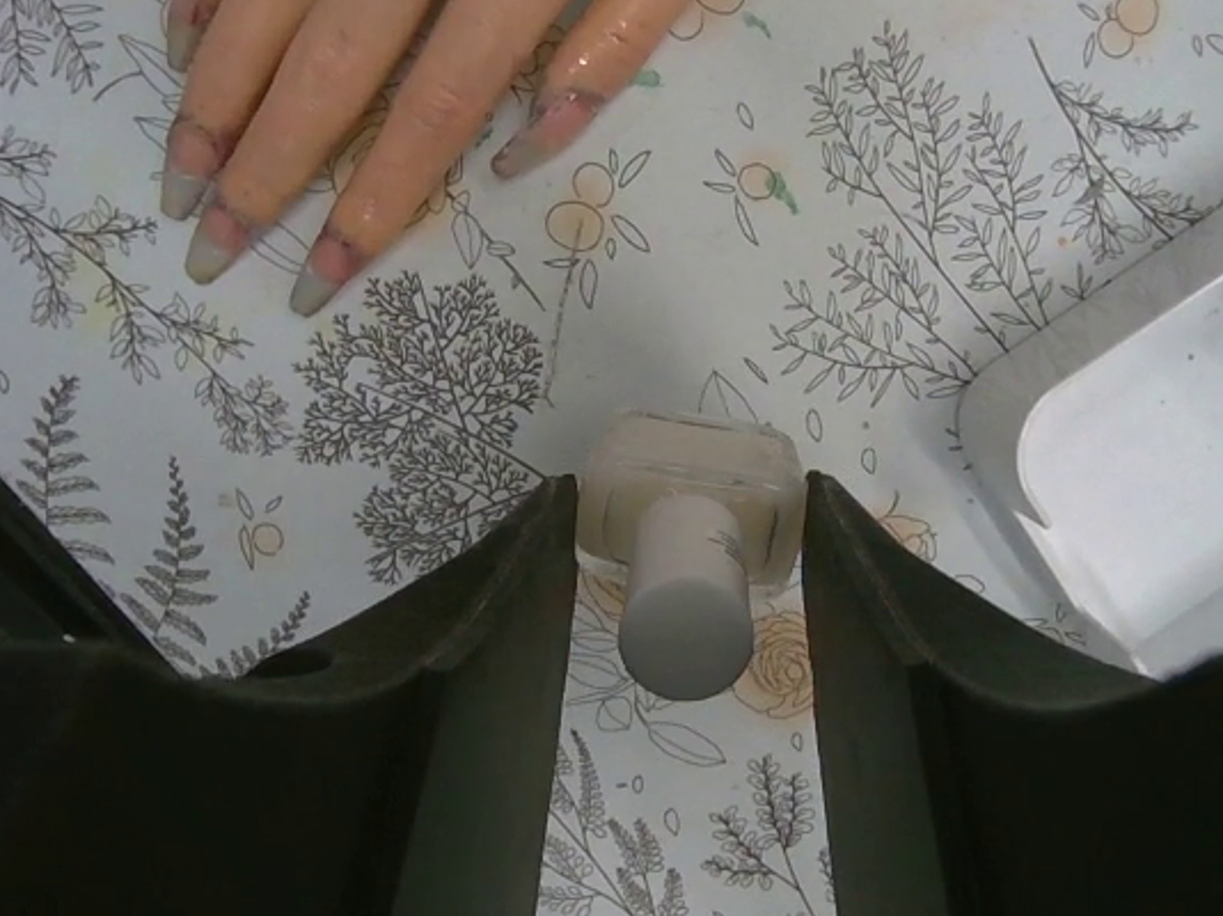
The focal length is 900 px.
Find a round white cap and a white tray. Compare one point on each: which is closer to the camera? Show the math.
Round white cap: at (685, 633), depth ≈ 10.1 cm
White tray: at (1169, 449), depth ≈ 21.1 cm
Depths: 10.1 < 21.1
Closer: round white cap
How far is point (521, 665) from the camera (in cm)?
9.2
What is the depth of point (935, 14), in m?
0.199
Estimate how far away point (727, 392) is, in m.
0.207
